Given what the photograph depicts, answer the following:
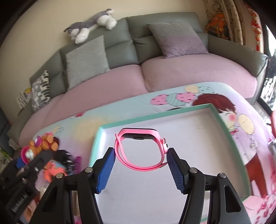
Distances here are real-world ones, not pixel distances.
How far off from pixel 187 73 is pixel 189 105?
244mm

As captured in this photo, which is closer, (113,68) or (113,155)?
(113,155)

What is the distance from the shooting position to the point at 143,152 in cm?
21.8

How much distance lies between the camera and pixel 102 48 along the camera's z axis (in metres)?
0.68

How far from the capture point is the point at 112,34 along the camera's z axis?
2.256 ft

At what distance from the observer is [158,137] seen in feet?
0.38

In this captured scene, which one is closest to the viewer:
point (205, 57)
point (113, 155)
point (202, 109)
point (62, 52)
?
point (113, 155)

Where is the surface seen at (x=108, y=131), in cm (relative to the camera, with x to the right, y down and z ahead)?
(-8.3, 2.7, 27.5)

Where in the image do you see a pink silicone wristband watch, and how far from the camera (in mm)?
(140, 150), 224 mm

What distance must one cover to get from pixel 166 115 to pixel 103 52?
783 millimetres

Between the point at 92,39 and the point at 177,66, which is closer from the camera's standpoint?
the point at 177,66

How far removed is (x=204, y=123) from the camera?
220 mm

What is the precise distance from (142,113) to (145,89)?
0.20 m

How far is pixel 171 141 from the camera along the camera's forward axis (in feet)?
0.71

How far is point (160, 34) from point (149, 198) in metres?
0.92

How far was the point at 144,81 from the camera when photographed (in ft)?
1.75

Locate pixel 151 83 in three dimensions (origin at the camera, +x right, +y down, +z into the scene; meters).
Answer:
(0.055, -0.180, 0.473)

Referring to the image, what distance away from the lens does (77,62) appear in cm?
65.7
